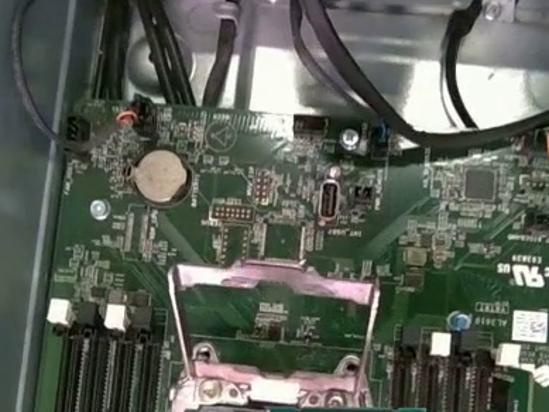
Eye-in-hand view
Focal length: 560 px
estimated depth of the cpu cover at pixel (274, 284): 21.2 cm
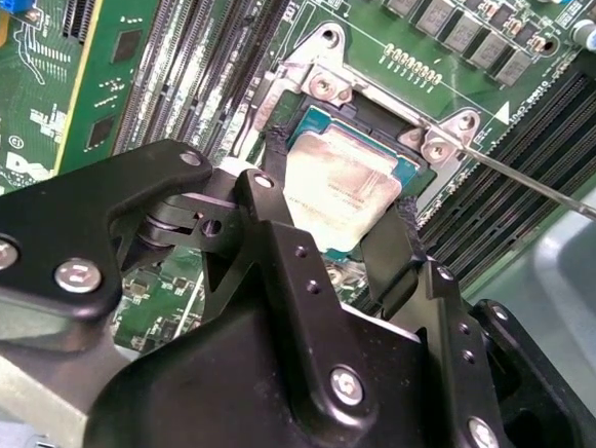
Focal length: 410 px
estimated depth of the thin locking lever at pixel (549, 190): 10.8 cm
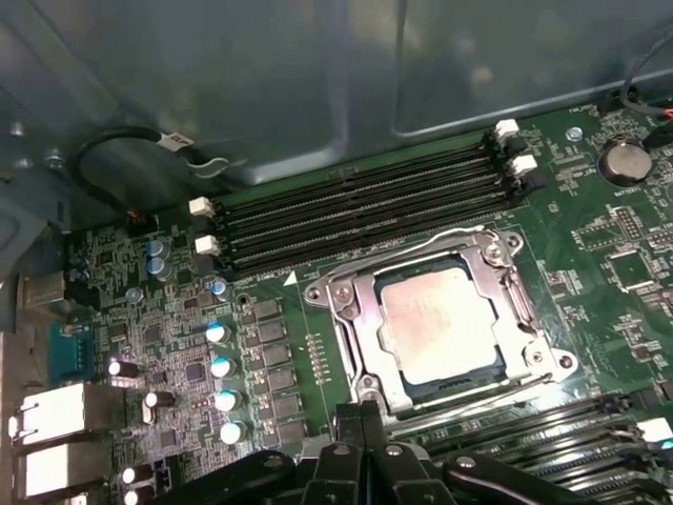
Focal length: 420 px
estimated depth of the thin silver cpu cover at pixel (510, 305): 17.6 cm
